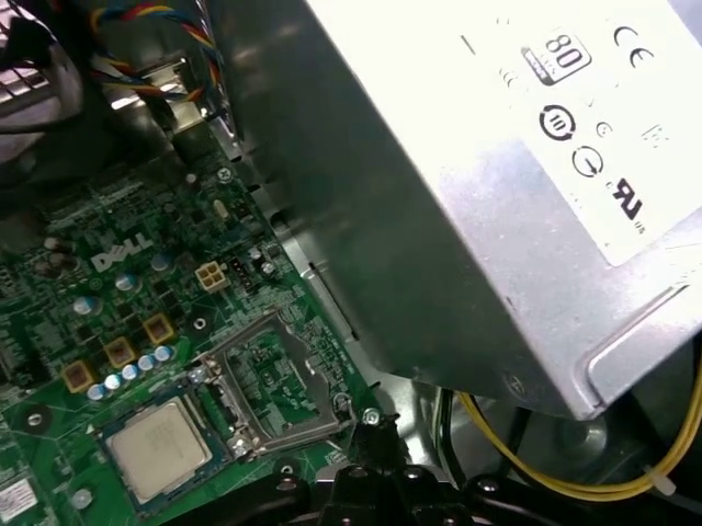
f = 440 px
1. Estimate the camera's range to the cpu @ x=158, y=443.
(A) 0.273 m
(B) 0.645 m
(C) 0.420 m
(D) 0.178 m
(D)
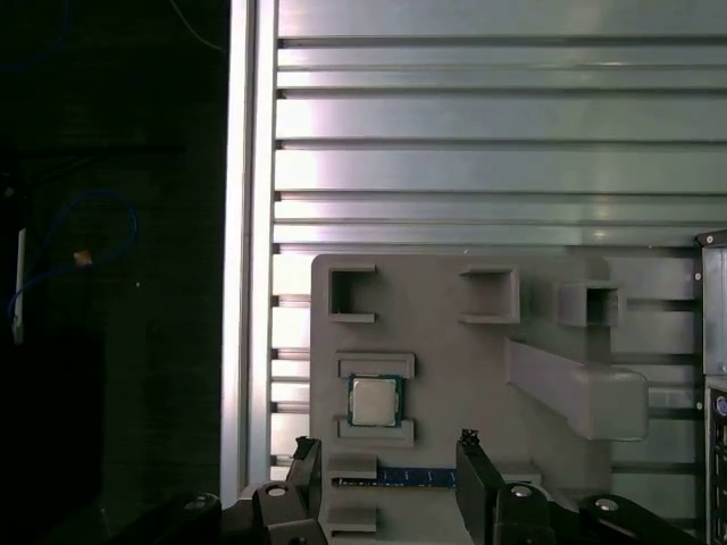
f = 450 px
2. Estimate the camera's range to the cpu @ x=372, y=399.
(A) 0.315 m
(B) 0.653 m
(A)
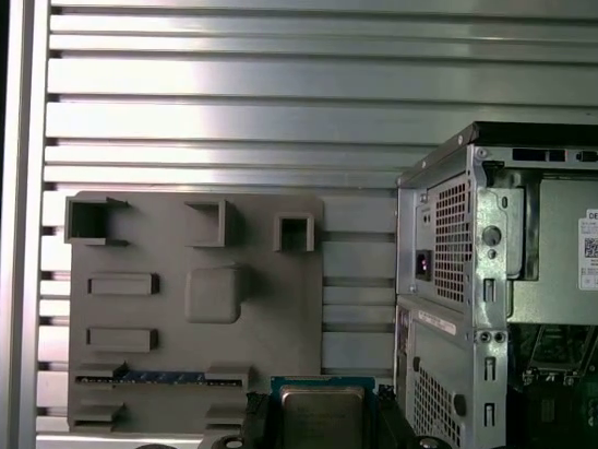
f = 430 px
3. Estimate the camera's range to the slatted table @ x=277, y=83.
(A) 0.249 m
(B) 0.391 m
(B)
